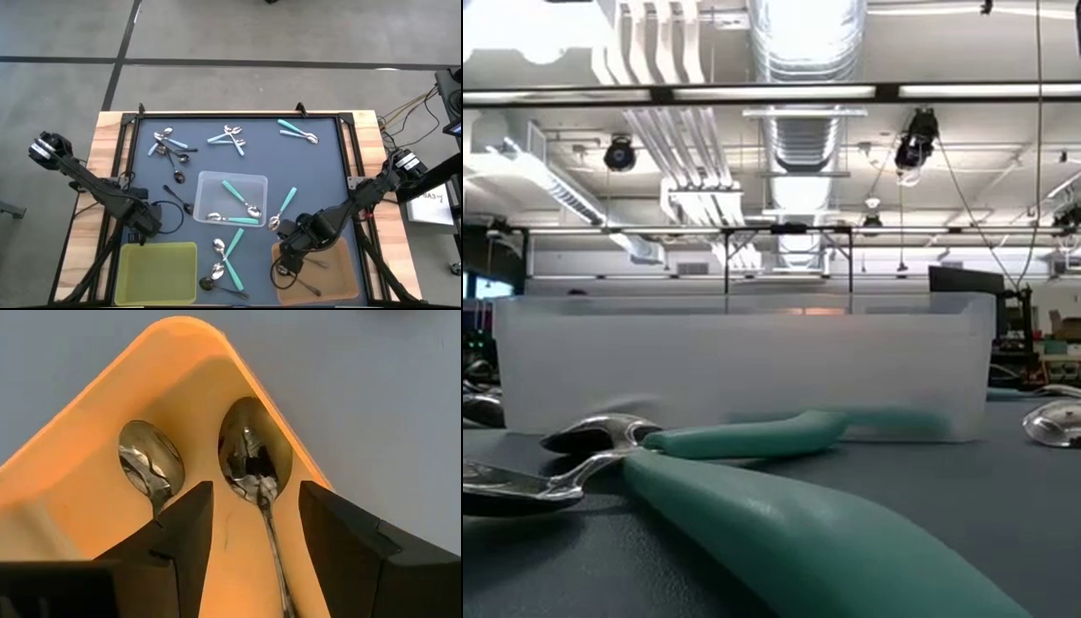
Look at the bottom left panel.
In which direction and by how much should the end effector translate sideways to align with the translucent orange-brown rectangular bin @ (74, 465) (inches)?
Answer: The side-to-side move that centers the gripper on the translucent orange-brown rectangular bin @ (74, 465) is 4.4 in left.
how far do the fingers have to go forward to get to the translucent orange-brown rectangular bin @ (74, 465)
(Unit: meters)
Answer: Along the gripper's pointing direction, the translucent orange-brown rectangular bin @ (74, 465) lies ahead of the fingertips by 0.084 m.
